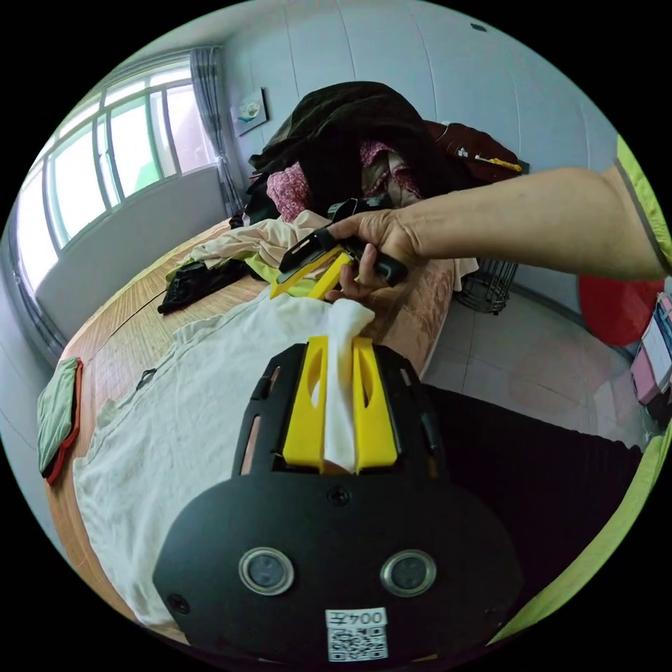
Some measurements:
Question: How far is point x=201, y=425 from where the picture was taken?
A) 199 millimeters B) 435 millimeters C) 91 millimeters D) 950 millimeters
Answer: A

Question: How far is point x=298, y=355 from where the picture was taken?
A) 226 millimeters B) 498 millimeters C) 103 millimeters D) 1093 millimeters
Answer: C

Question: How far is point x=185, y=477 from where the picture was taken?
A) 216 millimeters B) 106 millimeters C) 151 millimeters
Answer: C

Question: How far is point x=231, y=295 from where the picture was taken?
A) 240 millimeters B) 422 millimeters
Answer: B

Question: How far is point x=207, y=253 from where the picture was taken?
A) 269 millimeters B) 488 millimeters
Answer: B

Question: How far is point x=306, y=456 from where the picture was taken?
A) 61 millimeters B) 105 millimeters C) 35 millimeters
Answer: A

